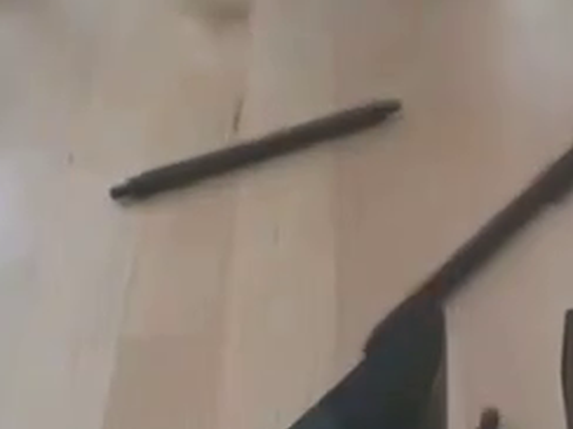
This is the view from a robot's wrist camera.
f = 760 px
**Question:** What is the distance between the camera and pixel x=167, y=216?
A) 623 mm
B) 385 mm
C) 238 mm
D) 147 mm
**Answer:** B)

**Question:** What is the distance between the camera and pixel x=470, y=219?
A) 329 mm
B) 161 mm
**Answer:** A)

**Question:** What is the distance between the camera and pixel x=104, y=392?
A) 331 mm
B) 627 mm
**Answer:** A)

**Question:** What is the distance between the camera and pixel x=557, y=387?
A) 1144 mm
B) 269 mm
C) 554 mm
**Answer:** B)

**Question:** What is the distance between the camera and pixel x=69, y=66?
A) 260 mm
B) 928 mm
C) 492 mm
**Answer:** C)

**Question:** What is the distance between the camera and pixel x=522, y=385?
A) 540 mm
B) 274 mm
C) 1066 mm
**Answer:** B)

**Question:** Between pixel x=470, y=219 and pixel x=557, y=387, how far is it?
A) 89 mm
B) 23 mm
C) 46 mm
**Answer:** A)

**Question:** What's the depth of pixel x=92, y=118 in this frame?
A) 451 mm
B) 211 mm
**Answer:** A)

